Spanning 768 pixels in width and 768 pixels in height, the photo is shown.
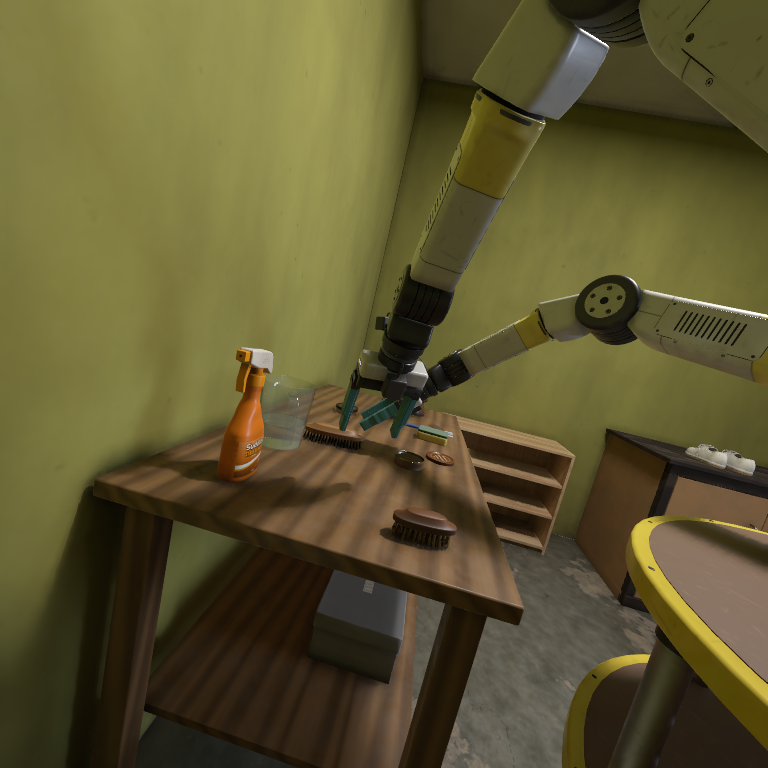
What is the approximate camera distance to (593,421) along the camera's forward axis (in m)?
2.263

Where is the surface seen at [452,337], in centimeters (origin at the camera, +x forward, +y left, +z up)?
(231.6, -44.8, 30.4)

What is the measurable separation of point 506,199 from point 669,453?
1.688 metres

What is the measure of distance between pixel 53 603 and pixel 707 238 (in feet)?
10.031

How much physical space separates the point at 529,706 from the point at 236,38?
183.6cm

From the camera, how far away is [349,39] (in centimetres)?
101.2

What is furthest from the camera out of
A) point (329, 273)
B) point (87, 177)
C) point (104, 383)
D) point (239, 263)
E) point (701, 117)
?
point (701, 117)

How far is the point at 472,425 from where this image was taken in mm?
2170

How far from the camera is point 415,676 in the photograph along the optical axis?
1.143 meters

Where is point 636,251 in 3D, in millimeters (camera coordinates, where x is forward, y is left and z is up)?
(2121, -1511, 793)

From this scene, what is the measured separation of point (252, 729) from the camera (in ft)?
2.112

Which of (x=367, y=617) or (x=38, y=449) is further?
(x=367, y=617)

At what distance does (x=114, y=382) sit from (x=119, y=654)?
0.448 meters

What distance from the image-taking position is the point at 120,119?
43.3 centimetres

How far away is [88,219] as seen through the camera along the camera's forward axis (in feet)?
1.395

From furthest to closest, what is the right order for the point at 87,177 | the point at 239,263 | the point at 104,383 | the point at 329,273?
the point at 329,273
the point at 239,263
the point at 104,383
the point at 87,177

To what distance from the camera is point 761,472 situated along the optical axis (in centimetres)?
189.8

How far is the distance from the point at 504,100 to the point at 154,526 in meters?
0.701

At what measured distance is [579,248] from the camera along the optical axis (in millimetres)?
2159

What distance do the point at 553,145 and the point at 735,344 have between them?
7.194ft

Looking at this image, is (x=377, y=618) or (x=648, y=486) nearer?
(x=377, y=618)

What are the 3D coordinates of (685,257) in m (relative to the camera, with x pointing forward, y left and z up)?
(2.092, -1.779, 0.747)

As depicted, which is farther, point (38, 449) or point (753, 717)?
point (38, 449)
